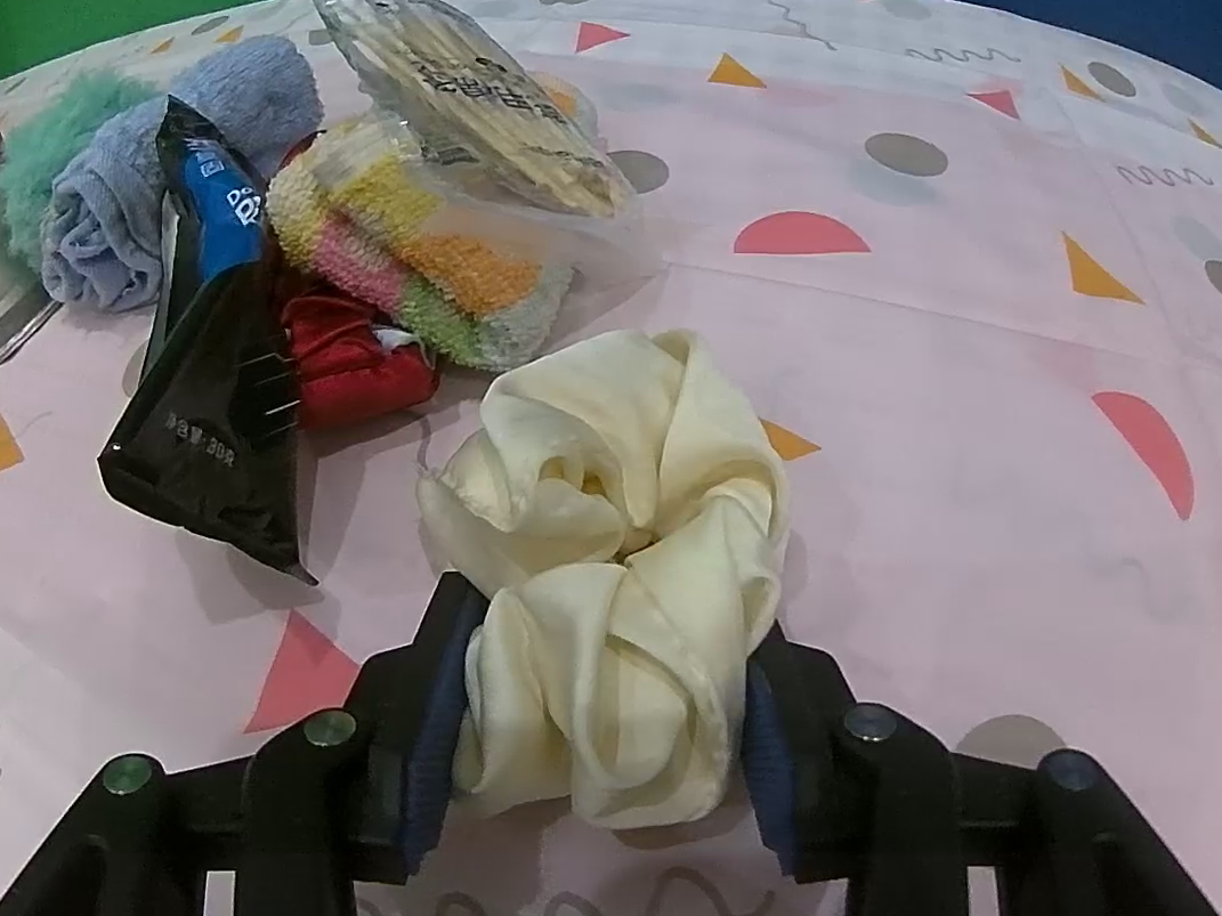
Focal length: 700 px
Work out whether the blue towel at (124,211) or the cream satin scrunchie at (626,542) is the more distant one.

blue towel

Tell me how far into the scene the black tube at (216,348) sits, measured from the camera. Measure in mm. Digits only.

112

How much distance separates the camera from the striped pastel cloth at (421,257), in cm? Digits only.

13.2

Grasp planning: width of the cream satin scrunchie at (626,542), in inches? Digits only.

1.7

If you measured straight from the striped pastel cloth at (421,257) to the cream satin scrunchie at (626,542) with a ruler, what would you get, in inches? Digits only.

2.7

